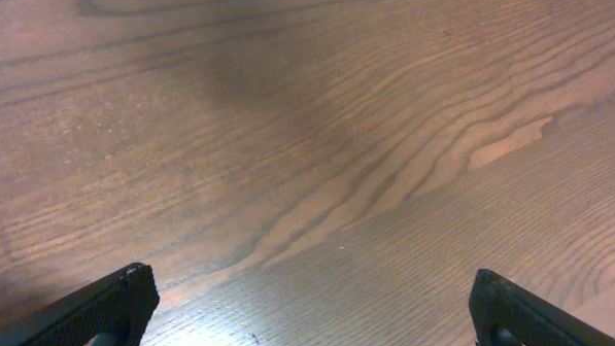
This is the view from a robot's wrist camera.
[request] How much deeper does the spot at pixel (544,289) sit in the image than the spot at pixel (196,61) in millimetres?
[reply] 64 mm
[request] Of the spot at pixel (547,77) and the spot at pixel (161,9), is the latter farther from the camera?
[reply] no
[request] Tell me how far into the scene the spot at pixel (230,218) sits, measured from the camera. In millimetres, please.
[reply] 285 mm
